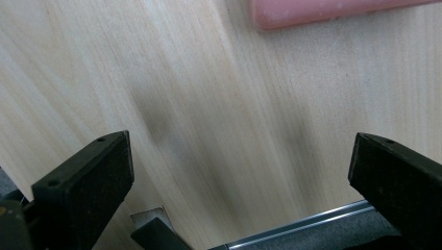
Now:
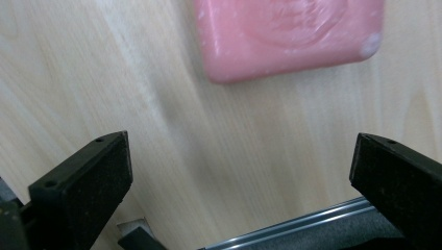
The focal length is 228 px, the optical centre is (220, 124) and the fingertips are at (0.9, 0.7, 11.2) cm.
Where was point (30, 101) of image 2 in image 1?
[27, 61]
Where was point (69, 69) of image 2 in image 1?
[75, 18]
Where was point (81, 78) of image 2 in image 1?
[90, 31]
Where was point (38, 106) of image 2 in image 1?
[37, 68]
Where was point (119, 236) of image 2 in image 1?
[132, 229]
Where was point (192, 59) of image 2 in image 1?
[228, 7]
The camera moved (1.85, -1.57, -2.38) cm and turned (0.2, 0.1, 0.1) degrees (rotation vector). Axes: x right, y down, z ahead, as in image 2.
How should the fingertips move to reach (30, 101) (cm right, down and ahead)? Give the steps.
In image 1: (27, 61)
Lens distortion: small
Without the rotation = (27, 61) rotated by (-0.2, -0.1, -0.1) degrees = (26, 62)
Disparity in y = 62 - 101 = -39 px
Pixels from centre = 62 - 124 = -62 px
Depth = (focal length × move down - pixels from centre × move ahead) / disparity = (228 × (-1.57) - (-62) × (-2.38)) / (-39) = (-357.96 - 147.56) / (-39) = -505.52 / (-39) = 13.0 cm
Right of the camera ≈ -11.0 cm
Down from the camera ≈ -1.3 cm
Offset = (right, down, depth) - fingertips = (-11.0, -1.3, 13.0) - (0.9, 0.7, 11.2) = (-11.9, -2.0, 1.8) cm
Would closing now pinch that exact spot? no
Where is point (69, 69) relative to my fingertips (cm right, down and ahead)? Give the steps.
In image 1: (75, 18)
Lens distortion: small
Without the rotation = (75, 18) rotated by (-0.2, -0.1, -0.1) degrees = (74, 19)
Disparity in y = 19 - 69 = -50 px
Pixels from centre = 19 - 124 = -105 px
Depth = (focal length × move down - pixels from centre × move ahead) / disparity = (228 × (-1.57) - (-105) × (-2.38)) / (-50) = (-357.96 - 249.9) / (-50) = -607.86 / (-50) = 12.2 cm
Right of the camera = (x - centre x) × depth / focal length = (69 - 220) × 12.2 / 228 = -8.1 cm
Down from the camera = (y - centre y) × depth / focal length = (69 - 124) × 12.2 / 228 = -2.9 cm
Offset = (right, down, depth) - fingertips = (-8.1, -2.9, 12.2) - (0.9, 0.7, 11.2) = (-9.0, -3.6, 1.0) cm
Would closing now pinch that exact spot? no
